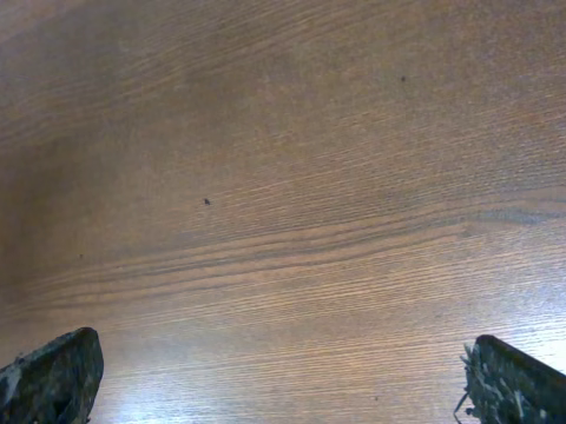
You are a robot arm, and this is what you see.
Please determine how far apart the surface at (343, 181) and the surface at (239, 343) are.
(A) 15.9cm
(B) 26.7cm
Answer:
A
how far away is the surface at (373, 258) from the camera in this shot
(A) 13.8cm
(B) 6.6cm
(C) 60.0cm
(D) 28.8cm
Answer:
D
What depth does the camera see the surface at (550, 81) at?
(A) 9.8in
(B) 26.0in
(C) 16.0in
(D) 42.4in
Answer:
A
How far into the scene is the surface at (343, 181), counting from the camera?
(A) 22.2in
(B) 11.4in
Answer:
B
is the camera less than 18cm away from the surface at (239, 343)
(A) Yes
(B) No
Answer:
B
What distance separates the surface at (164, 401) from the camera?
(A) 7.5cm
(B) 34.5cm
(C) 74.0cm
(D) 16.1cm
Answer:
B
